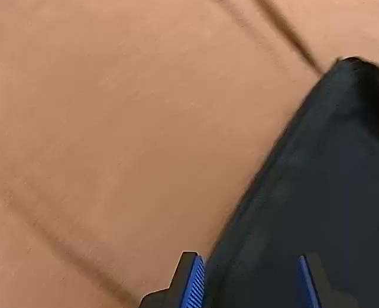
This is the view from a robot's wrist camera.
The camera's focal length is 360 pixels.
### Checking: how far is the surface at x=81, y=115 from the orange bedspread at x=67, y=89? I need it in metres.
Somewhere around 0.017 metres.

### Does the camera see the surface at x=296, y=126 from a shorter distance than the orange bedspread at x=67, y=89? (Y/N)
N.

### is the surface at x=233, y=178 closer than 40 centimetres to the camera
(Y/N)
Y.

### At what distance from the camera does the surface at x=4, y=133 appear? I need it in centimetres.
Maybe 15.8 centimetres.

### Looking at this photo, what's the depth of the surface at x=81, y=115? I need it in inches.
It's roughly 7.1 inches from the lens.

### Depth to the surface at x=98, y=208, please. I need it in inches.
Around 6.5 inches.

